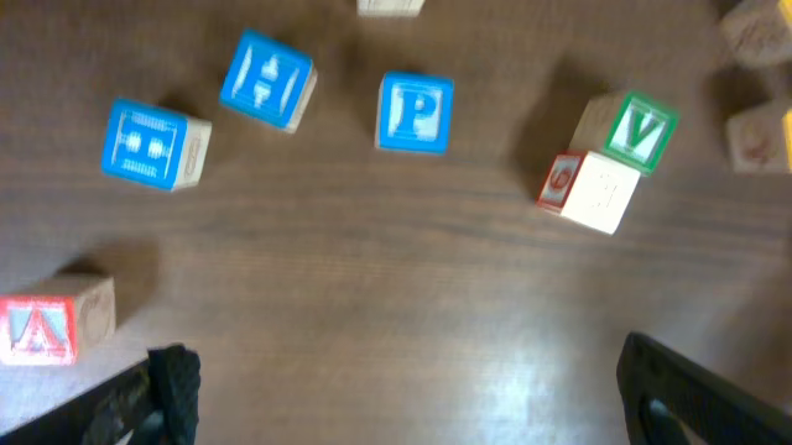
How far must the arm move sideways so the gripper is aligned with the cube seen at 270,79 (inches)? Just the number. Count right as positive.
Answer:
-2.0
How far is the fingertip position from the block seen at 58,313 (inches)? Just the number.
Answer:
6.5
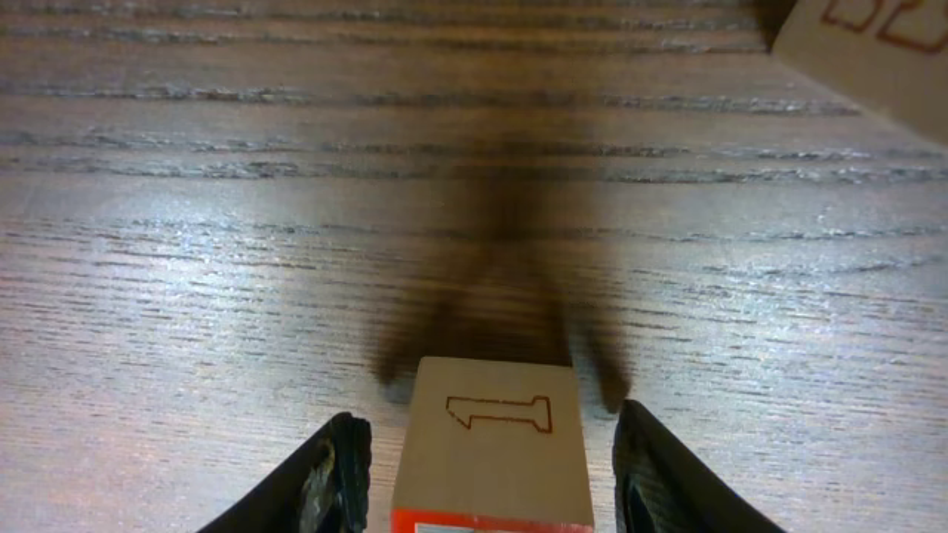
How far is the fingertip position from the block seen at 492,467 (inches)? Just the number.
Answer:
0.9
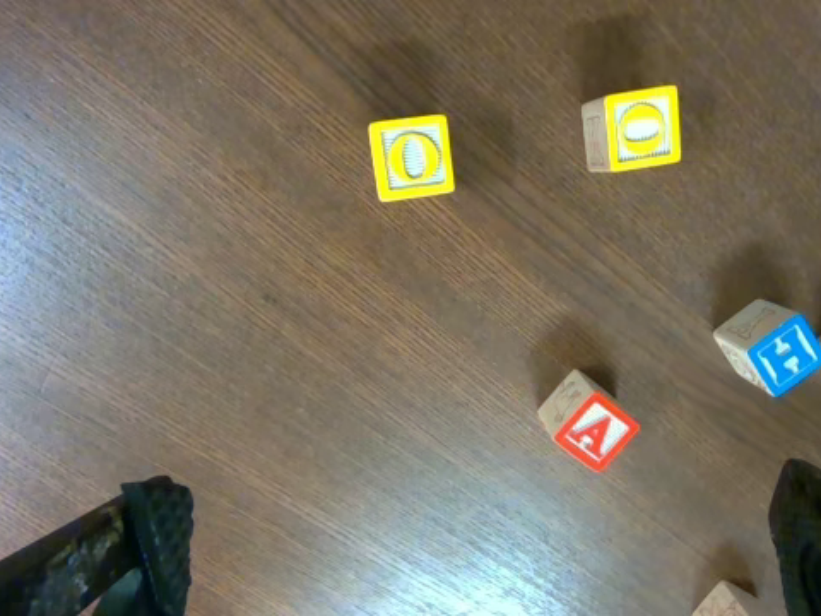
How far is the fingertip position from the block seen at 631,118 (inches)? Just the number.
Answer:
7.1
